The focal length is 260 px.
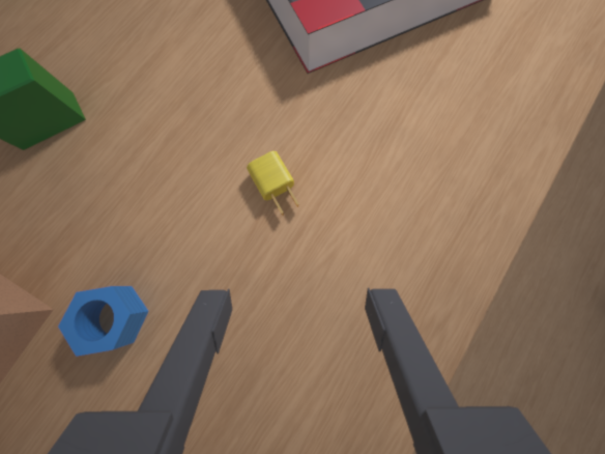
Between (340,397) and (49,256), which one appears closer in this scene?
(340,397)

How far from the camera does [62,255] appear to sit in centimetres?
18.7

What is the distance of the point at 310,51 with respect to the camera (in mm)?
203

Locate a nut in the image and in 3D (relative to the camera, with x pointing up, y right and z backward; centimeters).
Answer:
[88,323], at (-6.4, -14.1, -16.7)

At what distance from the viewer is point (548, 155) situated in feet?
0.67

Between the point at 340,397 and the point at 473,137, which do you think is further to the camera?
the point at 473,137

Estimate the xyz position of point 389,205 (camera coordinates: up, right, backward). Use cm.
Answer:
(1.5, 6.5, -19.5)

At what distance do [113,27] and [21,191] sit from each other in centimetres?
16.0

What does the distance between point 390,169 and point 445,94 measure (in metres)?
0.08

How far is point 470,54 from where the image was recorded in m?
0.23

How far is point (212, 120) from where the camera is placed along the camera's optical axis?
21.2 centimetres

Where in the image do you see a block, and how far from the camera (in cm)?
(20,101), 17.7 cm

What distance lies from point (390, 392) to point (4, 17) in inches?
17.50

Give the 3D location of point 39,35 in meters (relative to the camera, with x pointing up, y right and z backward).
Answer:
(0.167, -0.231, -0.232)

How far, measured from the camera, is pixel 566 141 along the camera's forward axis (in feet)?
0.68

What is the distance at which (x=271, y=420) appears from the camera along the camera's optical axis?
0.533ft

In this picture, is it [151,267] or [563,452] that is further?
[563,452]

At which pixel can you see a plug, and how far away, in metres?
(271, 177), 0.184 metres

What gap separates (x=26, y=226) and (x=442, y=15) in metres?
0.38

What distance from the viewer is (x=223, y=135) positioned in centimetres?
20.9
